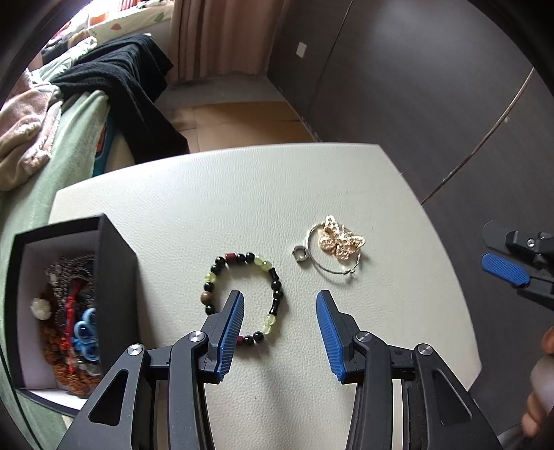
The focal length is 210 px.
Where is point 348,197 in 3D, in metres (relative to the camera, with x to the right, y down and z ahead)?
(0.072, -0.044, 0.208)

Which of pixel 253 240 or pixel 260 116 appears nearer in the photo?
pixel 253 240

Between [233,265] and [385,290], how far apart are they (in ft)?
0.43

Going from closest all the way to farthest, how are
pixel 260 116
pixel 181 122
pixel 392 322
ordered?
1. pixel 392 322
2. pixel 181 122
3. pixel 260 116

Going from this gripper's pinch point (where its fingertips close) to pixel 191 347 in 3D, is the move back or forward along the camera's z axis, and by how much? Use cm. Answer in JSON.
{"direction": "back", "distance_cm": 6.5}

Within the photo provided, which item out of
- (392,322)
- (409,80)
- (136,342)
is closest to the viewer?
(136,342)

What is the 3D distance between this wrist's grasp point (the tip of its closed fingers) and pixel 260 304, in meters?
0.02

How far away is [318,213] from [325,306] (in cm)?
11.1

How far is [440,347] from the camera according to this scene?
0.498 ft

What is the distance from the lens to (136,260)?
5.36 inches

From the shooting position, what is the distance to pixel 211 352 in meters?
0.07

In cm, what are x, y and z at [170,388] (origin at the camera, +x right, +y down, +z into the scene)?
(-3.2, 4.4, 4.6)

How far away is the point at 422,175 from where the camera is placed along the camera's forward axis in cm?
50.3

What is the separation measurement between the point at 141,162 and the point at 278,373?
722mm

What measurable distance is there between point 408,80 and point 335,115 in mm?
399

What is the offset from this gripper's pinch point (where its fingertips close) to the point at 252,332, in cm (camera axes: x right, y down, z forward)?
(-1.7, 2.8, 0.5)

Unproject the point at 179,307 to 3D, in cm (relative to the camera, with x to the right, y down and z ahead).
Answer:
(-6.8, 4.7, 13.1)

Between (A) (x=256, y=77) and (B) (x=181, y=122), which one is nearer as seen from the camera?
(B) (x=181, y=122)

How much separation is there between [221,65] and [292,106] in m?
0.59

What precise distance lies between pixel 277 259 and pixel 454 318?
8.38 inches

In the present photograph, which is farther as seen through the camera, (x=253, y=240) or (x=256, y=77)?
(x=256, y=77)

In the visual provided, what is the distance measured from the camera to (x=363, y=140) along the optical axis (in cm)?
68.4

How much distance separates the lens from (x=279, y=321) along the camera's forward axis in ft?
0.47

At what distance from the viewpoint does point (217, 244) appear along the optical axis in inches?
6.23

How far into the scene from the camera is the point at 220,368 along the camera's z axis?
0.06 m

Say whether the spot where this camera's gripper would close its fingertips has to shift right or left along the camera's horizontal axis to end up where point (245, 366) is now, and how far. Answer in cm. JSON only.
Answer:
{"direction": "left", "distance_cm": 2.2}

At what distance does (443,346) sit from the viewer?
0.15m
